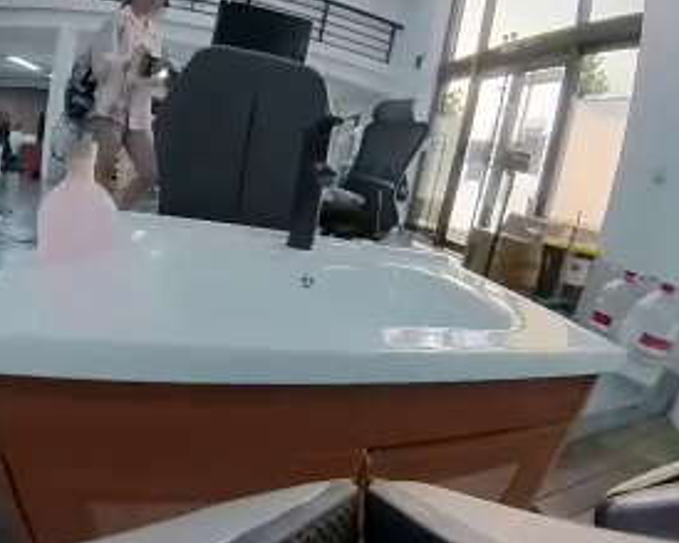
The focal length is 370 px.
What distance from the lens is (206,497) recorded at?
255mm

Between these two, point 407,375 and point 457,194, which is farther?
point 457,194

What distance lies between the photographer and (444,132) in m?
4.946

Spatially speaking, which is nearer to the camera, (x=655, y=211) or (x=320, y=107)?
(x=320, y=107)

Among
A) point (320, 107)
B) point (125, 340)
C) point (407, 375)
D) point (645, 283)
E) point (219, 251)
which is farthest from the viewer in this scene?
point (645, 283)

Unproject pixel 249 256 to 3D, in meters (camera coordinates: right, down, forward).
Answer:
(-0.112, -0.019, 0.459)

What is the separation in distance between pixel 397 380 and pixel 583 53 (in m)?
4.359

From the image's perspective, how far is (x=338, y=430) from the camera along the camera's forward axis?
277 millimetres

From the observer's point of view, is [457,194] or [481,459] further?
[457,194]

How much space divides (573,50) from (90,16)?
237.72 inches

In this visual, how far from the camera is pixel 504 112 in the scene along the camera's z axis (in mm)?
3986

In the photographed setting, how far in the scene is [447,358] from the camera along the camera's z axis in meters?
0.273

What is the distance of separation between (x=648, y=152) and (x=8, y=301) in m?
3.410

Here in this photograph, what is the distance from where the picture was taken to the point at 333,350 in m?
0.239

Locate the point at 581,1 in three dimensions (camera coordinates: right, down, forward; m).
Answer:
(2.421, -2.820, 3.008)

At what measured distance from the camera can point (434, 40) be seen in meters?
5.034

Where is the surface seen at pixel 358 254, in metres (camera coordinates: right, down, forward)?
(0.030, -0.028, 0.600)

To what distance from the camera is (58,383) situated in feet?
0.642

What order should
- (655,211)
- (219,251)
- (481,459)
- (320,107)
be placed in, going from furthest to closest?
(655,211)
(320,107)
(219,251)
(481,459)

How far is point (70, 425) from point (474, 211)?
4500mm

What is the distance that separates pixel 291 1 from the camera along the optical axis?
5149 millimetres

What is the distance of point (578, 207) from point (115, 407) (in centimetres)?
378.5

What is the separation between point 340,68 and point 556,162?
3.760m
